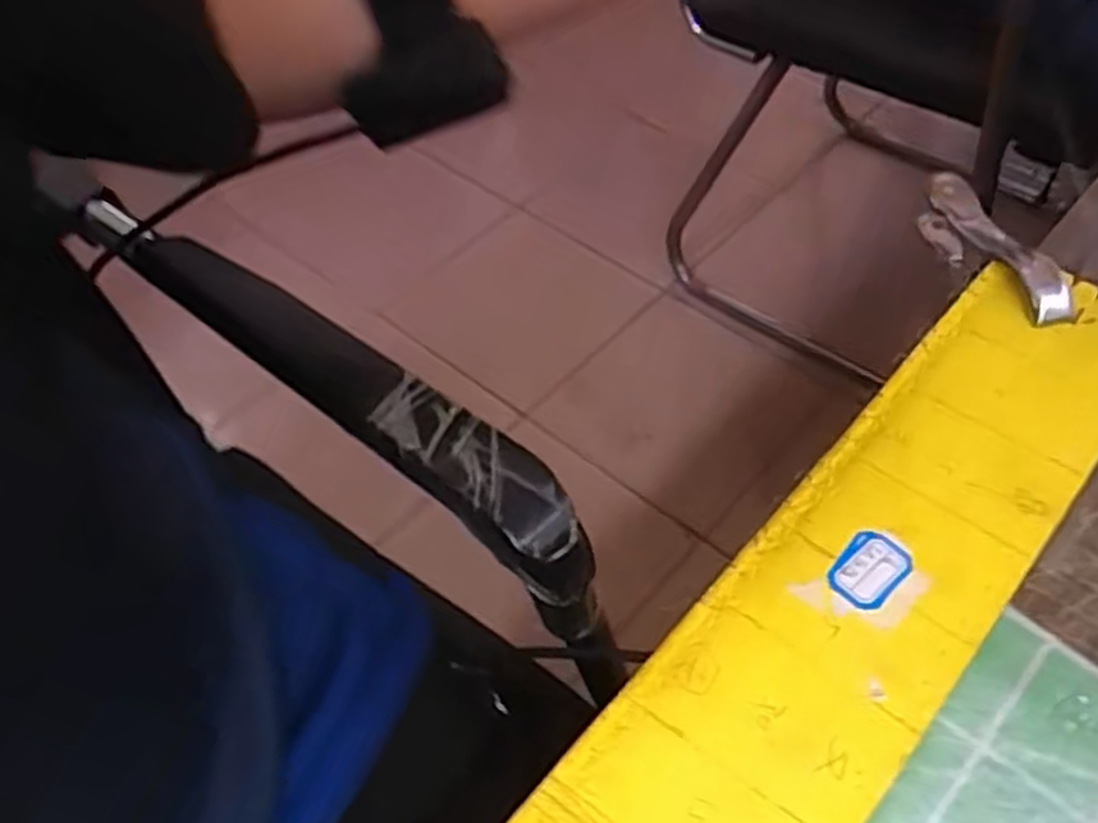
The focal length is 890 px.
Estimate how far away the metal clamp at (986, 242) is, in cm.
41.5
